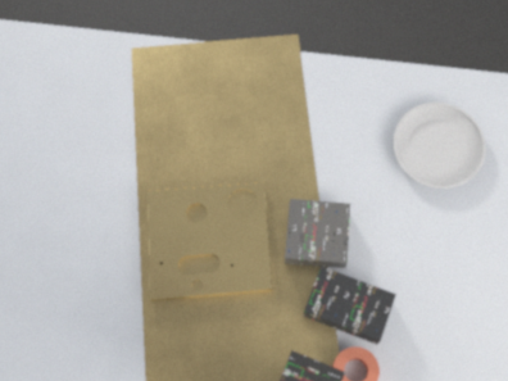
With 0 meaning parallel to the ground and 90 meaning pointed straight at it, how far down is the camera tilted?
71°
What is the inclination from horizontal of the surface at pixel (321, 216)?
0°
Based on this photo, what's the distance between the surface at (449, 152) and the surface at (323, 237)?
23.9 cm
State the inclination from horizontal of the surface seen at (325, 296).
0°
